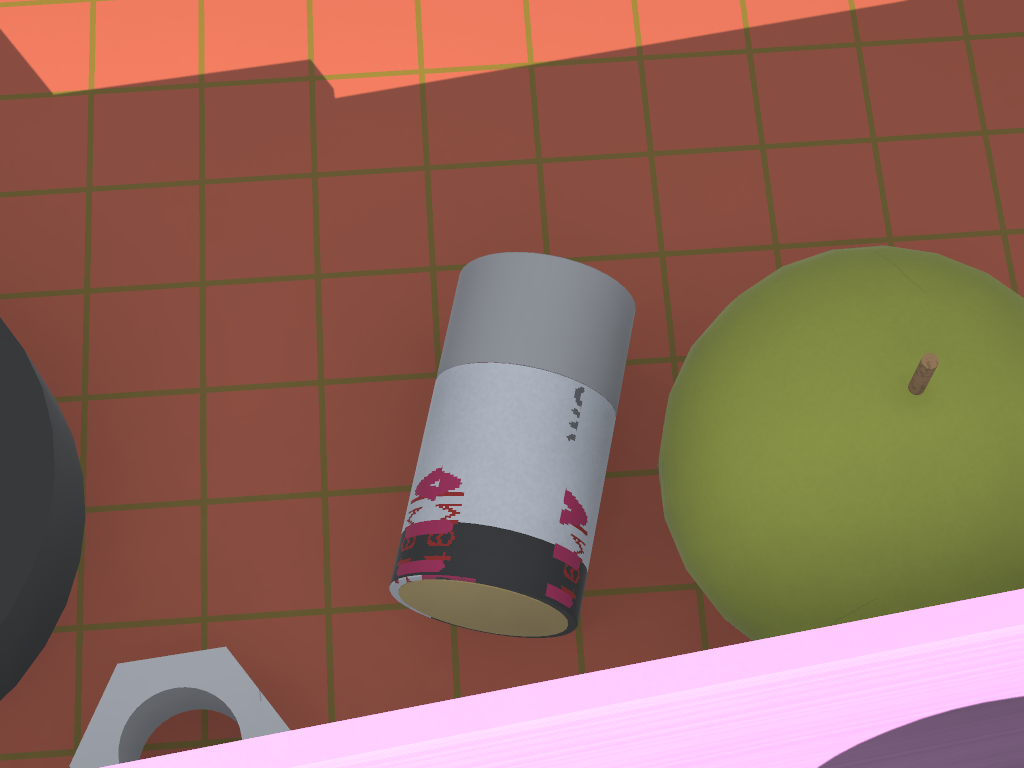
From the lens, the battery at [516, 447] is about 31.1 cm away.
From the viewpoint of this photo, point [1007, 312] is 28.9 cm away.
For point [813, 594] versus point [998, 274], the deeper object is point [998, 274].
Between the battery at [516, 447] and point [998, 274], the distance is 11.0 cm.
